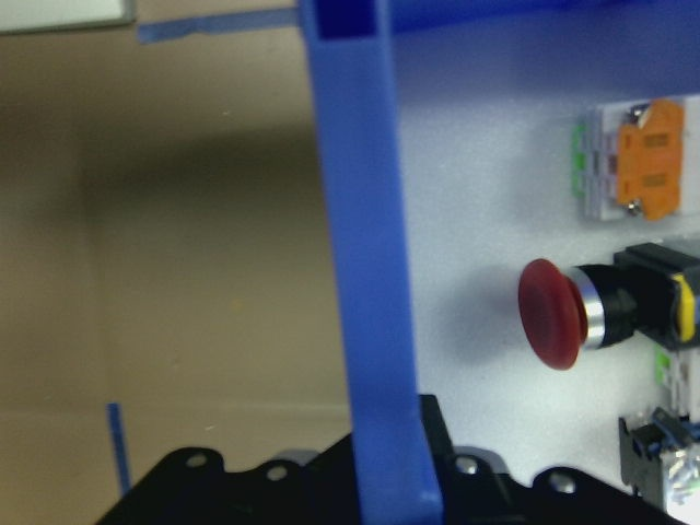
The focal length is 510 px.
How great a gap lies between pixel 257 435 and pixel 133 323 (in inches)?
4.43

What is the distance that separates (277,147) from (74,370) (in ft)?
0.691

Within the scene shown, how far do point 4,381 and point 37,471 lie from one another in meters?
0.074

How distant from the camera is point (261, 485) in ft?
0.345

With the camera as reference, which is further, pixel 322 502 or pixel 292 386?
pixel 292 386

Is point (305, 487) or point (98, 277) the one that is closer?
point (305, 487)

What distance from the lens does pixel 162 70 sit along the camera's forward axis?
0.970 feet

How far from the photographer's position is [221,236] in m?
0.316

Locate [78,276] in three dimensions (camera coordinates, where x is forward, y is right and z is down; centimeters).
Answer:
(33.2, -18.1, 0.9)

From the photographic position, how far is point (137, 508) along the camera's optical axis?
99mm

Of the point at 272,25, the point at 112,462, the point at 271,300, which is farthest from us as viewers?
the point at 112,462

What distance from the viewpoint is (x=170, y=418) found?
35.0 centimetres

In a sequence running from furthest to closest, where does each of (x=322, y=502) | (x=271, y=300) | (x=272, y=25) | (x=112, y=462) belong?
(x=112, y=462), (x=271, y=300), (x=272, y=25), (x=322, y=502)

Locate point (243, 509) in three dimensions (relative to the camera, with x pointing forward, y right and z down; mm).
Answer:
(101, -22, 49)

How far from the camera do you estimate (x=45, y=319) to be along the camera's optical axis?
0.342 m

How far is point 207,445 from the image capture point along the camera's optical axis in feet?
1.155

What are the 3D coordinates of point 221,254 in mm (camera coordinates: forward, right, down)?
(318, -84, -5)

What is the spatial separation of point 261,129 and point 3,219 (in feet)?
0.600

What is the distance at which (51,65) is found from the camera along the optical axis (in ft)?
0.988

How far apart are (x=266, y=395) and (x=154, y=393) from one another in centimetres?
7.8

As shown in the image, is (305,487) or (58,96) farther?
(58,96)

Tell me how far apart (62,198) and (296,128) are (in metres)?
0.158

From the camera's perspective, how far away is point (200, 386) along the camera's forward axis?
13.45 inches
